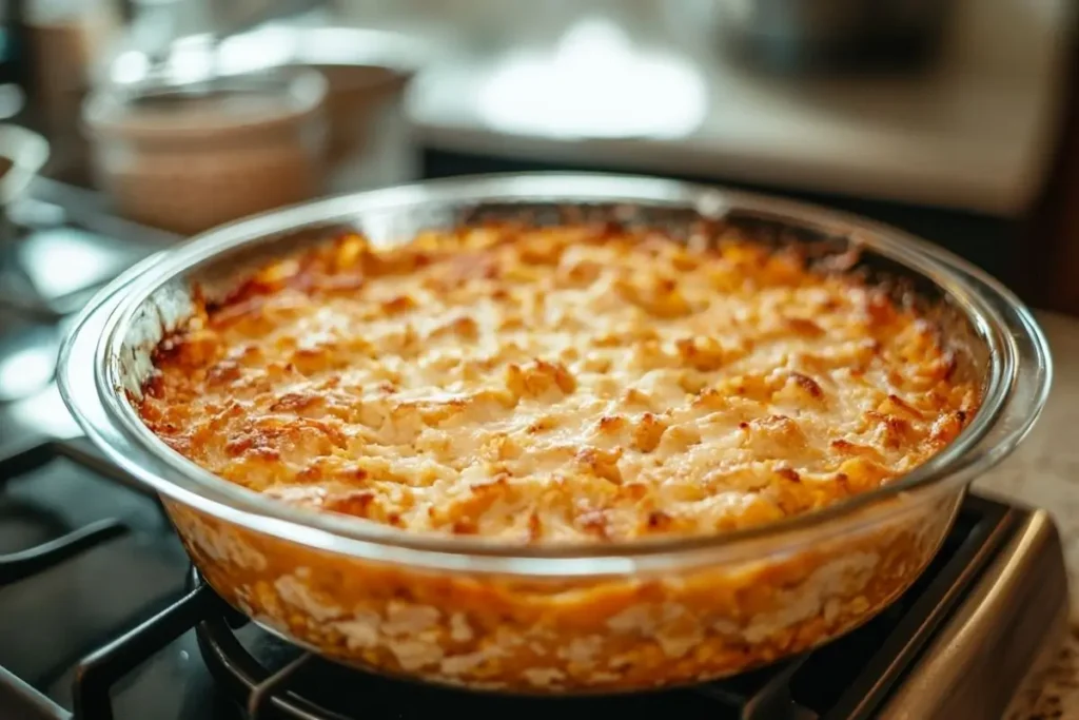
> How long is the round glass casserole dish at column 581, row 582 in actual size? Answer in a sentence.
I'd put the round glass casserole dish at column 581, row 582 at 236 mm.
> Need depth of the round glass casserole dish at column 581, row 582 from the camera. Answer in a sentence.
Its depth is about 401 mm.
